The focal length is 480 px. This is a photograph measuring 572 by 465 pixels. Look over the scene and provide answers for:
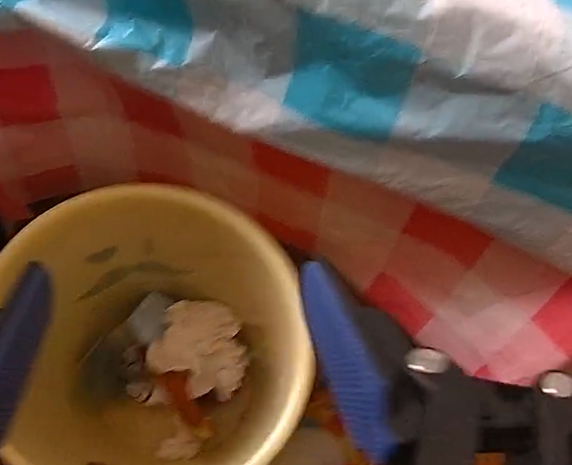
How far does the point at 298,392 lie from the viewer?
0.887 ft

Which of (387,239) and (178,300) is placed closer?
(387,239)

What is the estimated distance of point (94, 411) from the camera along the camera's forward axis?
17.42 inches

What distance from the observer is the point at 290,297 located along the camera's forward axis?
0.30 metres

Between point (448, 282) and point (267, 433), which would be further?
point (448, 282)

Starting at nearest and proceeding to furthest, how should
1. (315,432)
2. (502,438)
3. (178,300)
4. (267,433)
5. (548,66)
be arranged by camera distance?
(502,438), (548,66), (267,433), (315,432), (178,300)

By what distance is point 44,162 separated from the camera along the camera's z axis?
0.38 metres

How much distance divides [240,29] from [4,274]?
21.6 cm

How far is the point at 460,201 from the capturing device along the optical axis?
22.9cm

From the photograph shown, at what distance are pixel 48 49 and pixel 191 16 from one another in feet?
0.50

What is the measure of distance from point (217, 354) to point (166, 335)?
5.4 cm

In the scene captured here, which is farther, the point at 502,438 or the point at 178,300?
the point at 178,300

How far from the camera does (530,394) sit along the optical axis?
83mm

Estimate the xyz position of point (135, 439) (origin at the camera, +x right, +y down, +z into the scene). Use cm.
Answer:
(-14.2, 21.9, 44.6)

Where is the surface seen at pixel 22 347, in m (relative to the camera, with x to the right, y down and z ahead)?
(-0.053, 0.026, 0.087)

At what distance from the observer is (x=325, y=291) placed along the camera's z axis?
111 millimetres

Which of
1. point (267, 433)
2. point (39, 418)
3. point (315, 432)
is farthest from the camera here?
point (315, 432)

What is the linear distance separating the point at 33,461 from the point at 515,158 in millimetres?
310

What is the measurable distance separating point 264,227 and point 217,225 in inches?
3.59

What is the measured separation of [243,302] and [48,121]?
229 mm

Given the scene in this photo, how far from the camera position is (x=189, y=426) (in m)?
0.44

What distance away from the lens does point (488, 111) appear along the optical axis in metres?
0.18

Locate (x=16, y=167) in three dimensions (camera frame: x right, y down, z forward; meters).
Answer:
(-0.235, -0.052, 0.368)
